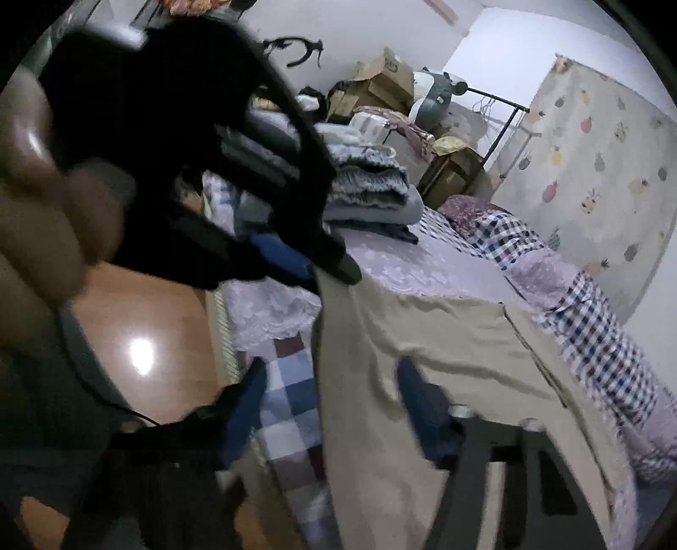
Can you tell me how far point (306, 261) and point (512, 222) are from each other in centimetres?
104.7

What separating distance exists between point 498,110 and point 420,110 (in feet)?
1.910

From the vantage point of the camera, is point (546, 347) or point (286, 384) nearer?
point (286, 384)

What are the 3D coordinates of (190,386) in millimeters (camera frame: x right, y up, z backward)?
(-384, -249, -584)

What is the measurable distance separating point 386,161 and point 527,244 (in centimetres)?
86.5

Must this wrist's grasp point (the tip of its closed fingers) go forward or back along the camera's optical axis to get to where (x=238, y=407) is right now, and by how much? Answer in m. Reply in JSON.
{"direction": "back", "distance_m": 0.048}

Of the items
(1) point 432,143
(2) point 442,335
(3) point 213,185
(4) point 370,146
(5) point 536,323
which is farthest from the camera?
(1) point 432,143

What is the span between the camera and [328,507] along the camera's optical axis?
11.5cm

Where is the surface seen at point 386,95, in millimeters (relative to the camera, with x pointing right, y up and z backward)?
(311, 1178, -1192)

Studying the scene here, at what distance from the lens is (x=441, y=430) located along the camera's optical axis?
2.68 inches

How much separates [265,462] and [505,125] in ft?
5.892

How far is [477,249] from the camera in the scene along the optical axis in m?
0.834

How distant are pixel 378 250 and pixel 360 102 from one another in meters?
1.371

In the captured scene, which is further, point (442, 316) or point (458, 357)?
point (442, 316)

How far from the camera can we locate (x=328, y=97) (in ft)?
4.453

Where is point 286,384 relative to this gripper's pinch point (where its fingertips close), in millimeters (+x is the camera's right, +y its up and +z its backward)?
(-34, -28, -42)

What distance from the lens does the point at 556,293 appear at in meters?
0.656

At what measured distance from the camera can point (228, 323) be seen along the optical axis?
210 mm

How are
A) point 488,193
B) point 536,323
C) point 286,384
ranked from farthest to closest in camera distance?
point 488,193 > point 536,323 > point 286,384

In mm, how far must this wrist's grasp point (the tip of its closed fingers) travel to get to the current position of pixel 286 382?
62

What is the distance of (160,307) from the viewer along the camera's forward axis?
700mm

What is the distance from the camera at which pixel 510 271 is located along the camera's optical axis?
0.776 meters

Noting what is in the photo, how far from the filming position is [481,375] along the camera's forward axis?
19.2cm

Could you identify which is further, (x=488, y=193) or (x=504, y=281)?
(x=488, y=193)

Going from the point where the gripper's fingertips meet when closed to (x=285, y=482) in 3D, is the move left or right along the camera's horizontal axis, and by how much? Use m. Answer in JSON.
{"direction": "left", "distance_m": 0.030}

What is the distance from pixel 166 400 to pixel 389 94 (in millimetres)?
1788

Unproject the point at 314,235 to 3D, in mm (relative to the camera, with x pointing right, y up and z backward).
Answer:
(-9, 25, -110)
